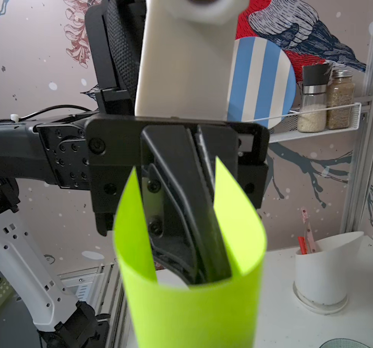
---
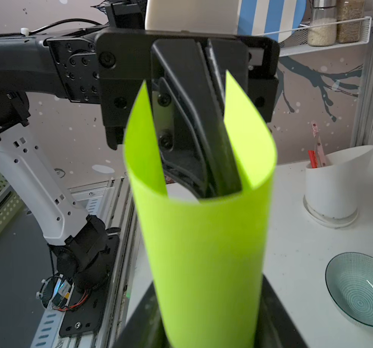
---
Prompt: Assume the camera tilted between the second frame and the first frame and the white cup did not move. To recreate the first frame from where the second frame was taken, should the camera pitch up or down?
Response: up

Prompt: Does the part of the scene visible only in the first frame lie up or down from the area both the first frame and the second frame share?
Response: up

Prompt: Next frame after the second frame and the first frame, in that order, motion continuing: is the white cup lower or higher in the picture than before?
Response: lower

